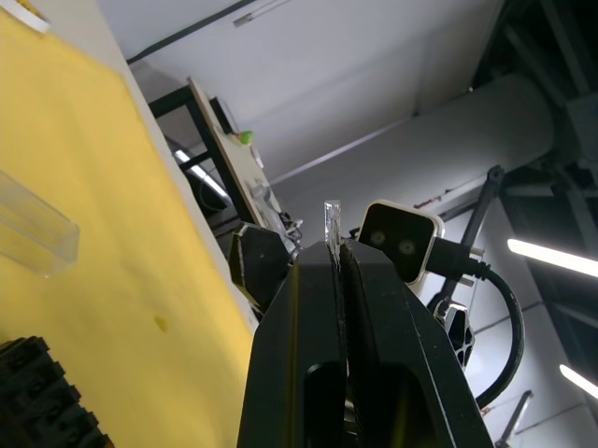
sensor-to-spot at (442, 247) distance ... 20.9 centimeters.
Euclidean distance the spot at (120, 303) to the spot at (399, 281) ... 27.9 centimeters.
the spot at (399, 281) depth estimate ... 7.3 centimeters.
